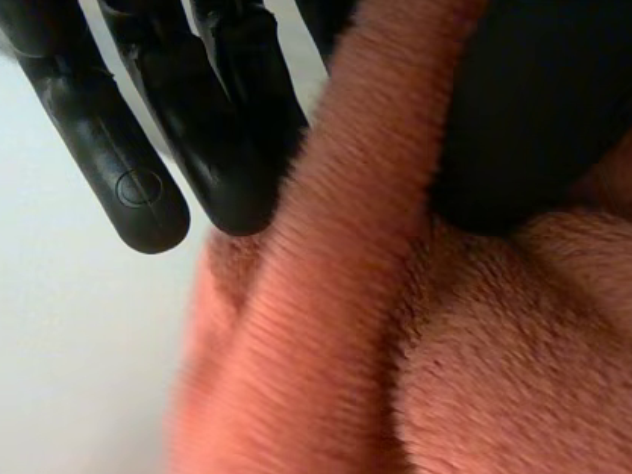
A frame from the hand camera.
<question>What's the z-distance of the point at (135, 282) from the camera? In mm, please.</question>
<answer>403 mm</answer>
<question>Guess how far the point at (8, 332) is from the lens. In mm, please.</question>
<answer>378 mm</answer>
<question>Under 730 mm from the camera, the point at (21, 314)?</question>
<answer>Yes</answer>
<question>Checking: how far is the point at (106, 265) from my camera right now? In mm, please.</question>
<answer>402 mm</answer>
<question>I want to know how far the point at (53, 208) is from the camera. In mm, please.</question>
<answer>408 mm</answer>
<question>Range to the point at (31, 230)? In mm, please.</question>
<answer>397 mm</answer>
